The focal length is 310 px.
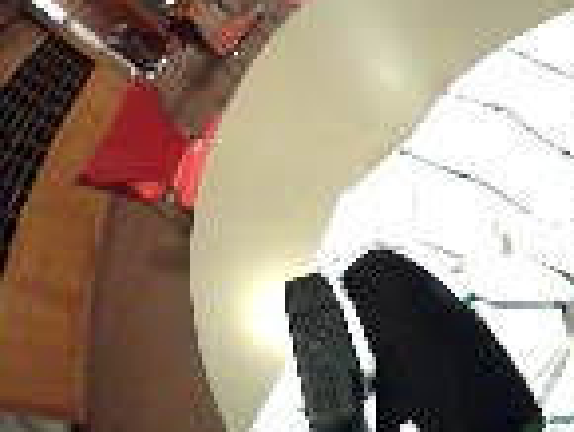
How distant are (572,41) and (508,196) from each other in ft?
0.45

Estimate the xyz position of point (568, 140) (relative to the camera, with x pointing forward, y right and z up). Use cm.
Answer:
(14.5, 18.0, 5.3)

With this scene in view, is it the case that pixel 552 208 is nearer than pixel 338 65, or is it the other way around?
pixel 552 208

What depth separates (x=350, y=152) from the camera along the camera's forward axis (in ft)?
0.91

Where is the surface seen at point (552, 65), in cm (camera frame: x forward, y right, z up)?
(15.2, 18.2, 11.2)

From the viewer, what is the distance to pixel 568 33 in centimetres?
14.4

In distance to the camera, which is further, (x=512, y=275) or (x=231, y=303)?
(x=231, y=303)

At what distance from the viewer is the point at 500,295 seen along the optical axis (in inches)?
4.35

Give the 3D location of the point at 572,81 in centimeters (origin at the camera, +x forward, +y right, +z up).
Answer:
(14.3, 19.1, 9.8)

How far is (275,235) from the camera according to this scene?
0.29m

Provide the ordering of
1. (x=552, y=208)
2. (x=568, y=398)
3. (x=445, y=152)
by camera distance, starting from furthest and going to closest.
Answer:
(x=445, y=152)
(x=552, y=208)
(x=568, y=398)

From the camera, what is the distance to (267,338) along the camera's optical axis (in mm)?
250

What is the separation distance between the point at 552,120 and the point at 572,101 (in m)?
0.02

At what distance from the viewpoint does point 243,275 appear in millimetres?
297

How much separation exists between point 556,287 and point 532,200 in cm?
6.9

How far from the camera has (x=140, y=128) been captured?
1170 millimetres

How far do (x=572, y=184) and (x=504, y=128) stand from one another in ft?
0.19

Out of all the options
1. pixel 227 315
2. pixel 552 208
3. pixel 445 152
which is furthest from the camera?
pixel 227 315

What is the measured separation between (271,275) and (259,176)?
0.12m

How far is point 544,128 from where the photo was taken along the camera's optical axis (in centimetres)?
15.3

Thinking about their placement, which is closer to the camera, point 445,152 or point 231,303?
point 445,152

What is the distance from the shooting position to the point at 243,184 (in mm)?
355

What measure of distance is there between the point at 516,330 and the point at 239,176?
0.32m
